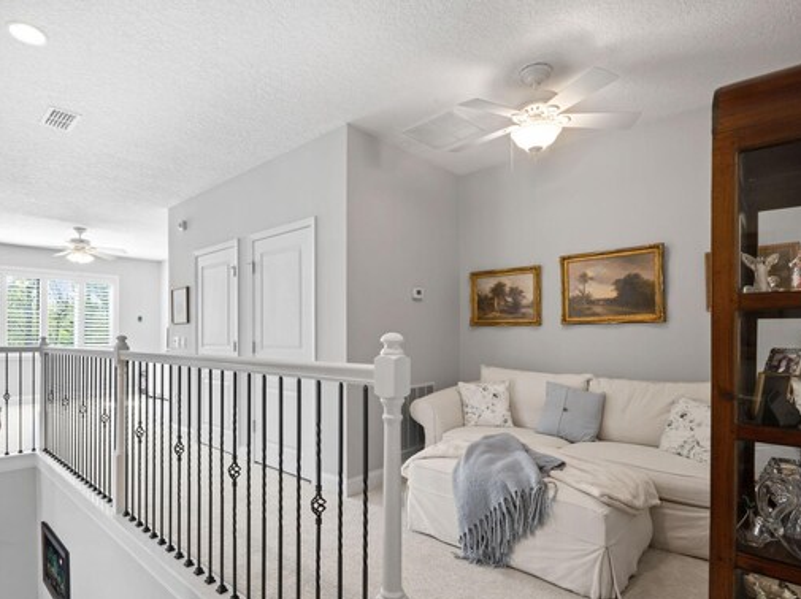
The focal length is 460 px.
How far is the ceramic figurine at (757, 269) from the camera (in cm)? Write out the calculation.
Edge pixels: (740, 257), (779, 257)
Actual span ≈ 10.1 cm
Span in pixels = 779 - 740 = 39 px
Distance = focal length × actual span / span in pixels = 460 × 10.1 / 39 = 119.1 cm
